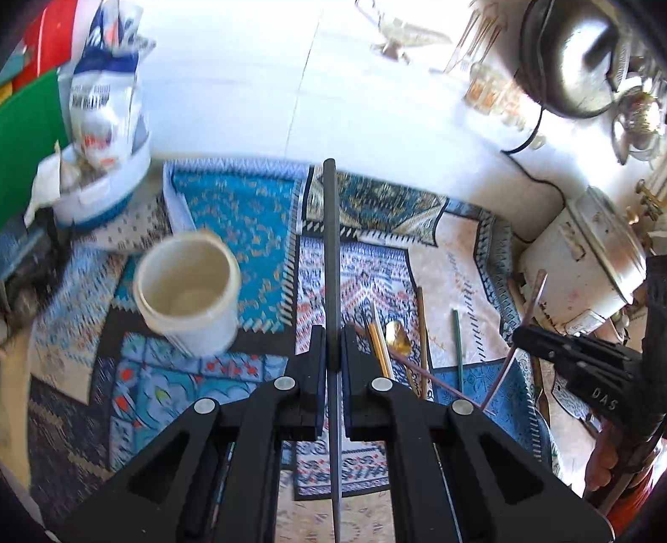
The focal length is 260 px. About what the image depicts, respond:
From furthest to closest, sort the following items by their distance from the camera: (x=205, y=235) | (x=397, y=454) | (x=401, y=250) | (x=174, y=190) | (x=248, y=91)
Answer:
(x=401, y=250), (x=174, y=190), (x=248, y=91), (x=205, y=235), (x=397, y=454)

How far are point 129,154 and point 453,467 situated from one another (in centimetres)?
38.6

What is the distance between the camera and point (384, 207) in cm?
42.4

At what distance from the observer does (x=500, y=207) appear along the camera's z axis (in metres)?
0.426

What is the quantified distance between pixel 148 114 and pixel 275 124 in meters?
0.214

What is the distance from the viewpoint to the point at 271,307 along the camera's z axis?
28.8cm

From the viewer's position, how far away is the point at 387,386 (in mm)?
77

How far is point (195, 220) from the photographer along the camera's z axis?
326 mm

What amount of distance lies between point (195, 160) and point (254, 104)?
0.124 meters

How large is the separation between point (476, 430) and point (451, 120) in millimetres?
386

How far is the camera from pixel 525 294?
41.4 centimetres

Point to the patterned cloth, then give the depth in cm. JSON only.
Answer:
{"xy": [267, 232], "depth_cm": 34.9}

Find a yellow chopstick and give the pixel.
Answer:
(379, 351)

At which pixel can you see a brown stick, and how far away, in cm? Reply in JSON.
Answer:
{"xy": [422, 330], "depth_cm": 32.0}

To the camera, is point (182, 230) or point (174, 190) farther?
point (174, 190)

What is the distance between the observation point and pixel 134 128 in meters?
0.208

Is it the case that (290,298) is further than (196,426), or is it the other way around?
(290,298)

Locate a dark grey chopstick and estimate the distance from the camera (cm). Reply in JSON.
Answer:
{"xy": [331, 249], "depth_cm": 13.5}

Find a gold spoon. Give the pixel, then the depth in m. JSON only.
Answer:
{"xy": [398, 336], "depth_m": 0.300}

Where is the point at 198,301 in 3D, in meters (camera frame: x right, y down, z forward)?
(-0.129, 0.029, 0.224)

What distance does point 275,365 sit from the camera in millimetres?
251

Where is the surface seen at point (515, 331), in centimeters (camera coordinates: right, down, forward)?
(13.9, 4.6, 16.0)
